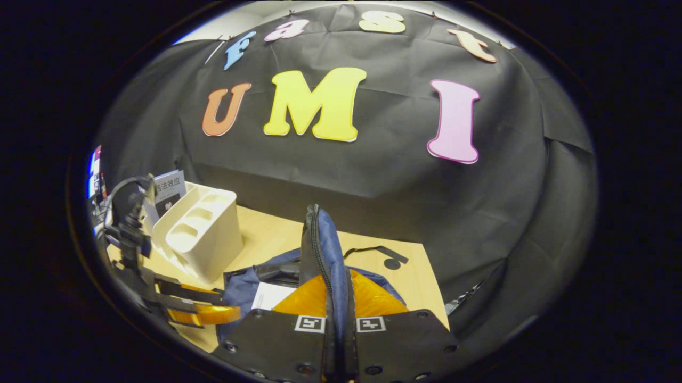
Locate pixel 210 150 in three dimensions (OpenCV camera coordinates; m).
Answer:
(-0.611, -0.312, 0.631)

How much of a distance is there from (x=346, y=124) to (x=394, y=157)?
17.9 centimetres

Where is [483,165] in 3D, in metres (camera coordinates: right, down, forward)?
(0.433, -0.141, 0.373)

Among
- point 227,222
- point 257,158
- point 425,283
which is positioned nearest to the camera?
point 227,222

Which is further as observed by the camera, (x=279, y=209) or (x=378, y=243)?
(x=279, y=209)

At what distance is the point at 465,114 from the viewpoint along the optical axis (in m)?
0.323

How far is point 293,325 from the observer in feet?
0.196

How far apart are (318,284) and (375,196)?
1.450ft

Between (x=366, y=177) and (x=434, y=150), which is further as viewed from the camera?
(x=366, y=177)

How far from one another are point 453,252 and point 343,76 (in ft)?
2.540

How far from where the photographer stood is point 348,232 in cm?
63.3

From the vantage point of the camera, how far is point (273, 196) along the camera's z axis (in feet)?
2.093

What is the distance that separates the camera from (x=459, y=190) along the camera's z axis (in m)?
0.435

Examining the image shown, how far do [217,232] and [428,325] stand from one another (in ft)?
1.363

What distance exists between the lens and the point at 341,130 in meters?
0.481

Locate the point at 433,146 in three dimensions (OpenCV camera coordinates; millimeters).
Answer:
(263, -191, 406)

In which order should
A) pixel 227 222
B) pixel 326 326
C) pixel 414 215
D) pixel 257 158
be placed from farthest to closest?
pixel 257 158 > pixel 414 215 > pixel 227 222 > pixel 326 326

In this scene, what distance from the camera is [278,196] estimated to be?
0.629 m

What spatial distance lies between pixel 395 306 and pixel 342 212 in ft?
1.669

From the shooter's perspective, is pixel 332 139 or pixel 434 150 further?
pixel 332 139

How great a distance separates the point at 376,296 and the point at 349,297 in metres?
0.017

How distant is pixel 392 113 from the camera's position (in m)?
0.415

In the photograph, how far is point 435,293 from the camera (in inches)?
15.06
